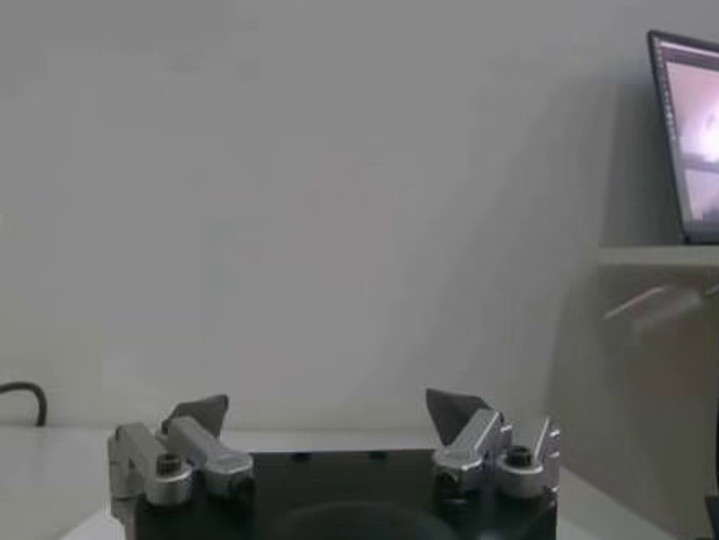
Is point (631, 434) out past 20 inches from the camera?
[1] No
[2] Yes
[2] Yes
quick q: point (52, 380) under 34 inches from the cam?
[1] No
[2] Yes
[2] Yes
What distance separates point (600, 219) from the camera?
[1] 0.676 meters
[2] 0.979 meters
[1] 0.676 meters
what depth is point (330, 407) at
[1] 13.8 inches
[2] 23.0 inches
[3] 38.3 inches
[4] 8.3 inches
[2] 23.0 inches
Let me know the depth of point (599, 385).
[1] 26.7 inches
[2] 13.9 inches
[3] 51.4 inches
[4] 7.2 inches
[1] 26.7 inches
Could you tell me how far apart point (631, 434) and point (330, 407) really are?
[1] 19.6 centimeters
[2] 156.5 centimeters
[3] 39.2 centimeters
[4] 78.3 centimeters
[3] 39.2 centimeters
